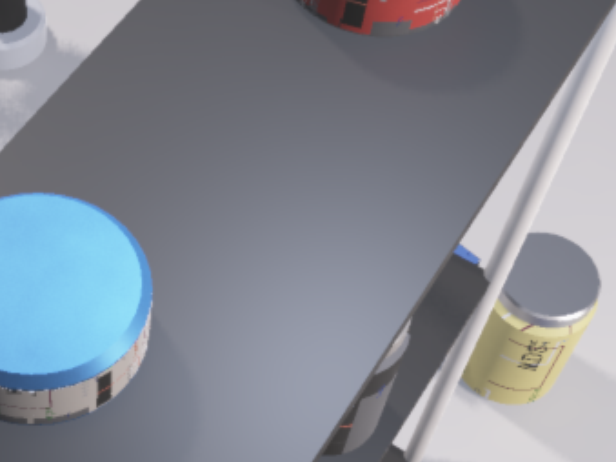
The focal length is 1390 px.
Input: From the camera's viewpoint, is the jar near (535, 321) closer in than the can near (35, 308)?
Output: No
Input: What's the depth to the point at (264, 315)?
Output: About 54.1 cm
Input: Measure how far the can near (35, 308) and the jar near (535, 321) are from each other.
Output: About 61.6 cm
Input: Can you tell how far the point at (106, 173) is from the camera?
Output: About 57.0 cm
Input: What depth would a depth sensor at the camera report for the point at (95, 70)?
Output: About 60.1 cm
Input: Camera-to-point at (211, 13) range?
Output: About 62.9 cm
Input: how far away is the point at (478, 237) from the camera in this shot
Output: About 123.9 cm
